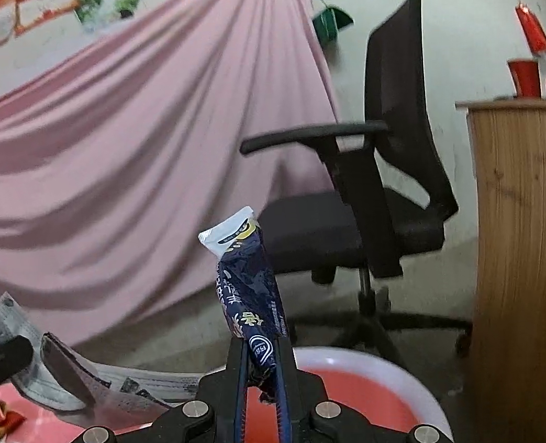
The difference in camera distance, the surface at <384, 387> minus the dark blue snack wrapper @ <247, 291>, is 101 millimeters.
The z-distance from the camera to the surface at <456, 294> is 1094 millimeters.
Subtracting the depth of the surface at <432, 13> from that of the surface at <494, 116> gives -783 millimeters.
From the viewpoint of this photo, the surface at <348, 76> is 1134 millimeters away.
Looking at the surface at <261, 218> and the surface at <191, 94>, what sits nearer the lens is the surface at <261, 218>.
